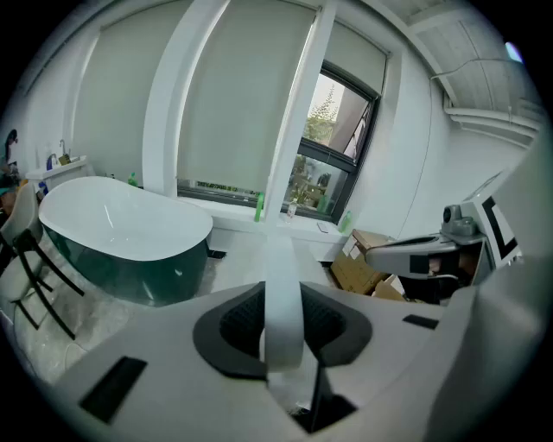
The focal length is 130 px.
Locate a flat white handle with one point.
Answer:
[282, 285]

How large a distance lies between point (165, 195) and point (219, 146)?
544 mm

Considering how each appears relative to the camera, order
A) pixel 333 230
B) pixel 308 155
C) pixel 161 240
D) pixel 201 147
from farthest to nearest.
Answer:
pixel 333 230, pixel 308 155, pixel 201 147, pixel 161 240

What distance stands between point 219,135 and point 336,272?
60.70 inches

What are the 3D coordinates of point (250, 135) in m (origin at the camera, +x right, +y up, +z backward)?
(-0.195, 0.606, -0.837)

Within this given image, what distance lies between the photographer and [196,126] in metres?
0.73

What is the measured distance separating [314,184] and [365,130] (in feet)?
2.54

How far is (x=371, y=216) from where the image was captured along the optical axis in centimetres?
107.6

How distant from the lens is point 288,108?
0.76 meters

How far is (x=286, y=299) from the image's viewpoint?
89mm

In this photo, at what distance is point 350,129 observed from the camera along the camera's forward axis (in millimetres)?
1188

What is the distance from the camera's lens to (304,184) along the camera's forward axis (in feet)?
4.61

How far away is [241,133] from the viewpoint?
819 mm

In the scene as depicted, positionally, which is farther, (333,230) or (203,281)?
(333,230)

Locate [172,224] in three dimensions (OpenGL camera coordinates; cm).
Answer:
(-68.3, -3.4, -71.7)

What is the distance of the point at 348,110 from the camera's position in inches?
43.13

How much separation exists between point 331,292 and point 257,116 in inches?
41.93

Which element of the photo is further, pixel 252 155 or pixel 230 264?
pixel 230 264
